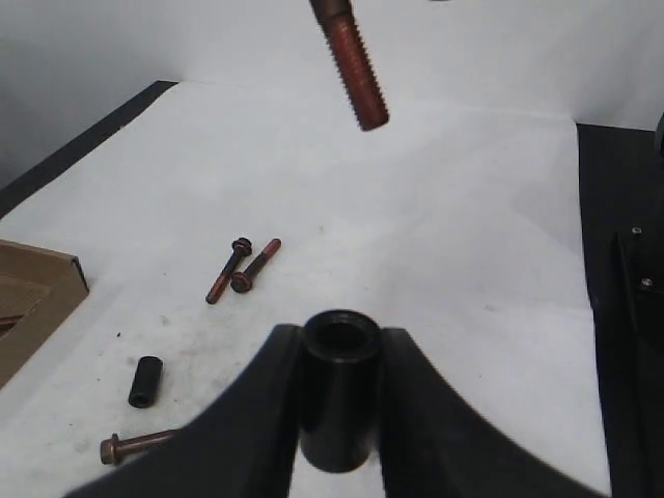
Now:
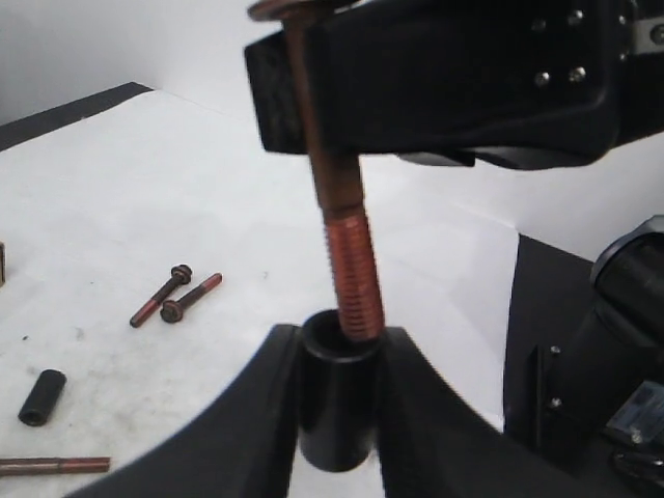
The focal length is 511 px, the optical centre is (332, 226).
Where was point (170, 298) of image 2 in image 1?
[237, 270]
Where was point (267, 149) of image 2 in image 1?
moved
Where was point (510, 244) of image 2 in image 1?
[569, 137]
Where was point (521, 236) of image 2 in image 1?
[579, 125]
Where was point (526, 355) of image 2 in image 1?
[606, 244]
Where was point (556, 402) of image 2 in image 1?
[646, 282]
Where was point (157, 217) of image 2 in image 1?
[208, 200]
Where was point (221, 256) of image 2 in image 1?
[276, 222]
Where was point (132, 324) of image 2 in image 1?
[208, 301]
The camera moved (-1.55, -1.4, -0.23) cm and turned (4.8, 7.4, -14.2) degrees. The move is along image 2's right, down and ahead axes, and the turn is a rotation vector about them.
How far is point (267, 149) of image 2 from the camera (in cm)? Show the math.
In image 1: it moved, so can't triangulate
Depth ≈ 9.7 cm
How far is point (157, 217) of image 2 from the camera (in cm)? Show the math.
In image 1: (208, 200)
Lens distortion: small
Without the rotation = (208, 200) rotated by (-4.8, -7.4, 14.2) degrees = (142, 203)
Parallax in x = 142 − 157 = -15 px
Pixels from centre = 142 − 332 = -190 px
Depth = (focal length × move right − pixels from centre × move ahead) / parallax = (511 × (-1.55) − (-190) × (-0.23)) / (-15) = (-792.05 − 43.7) / (-15) = -835.75 / (-15) = 55.7 cm
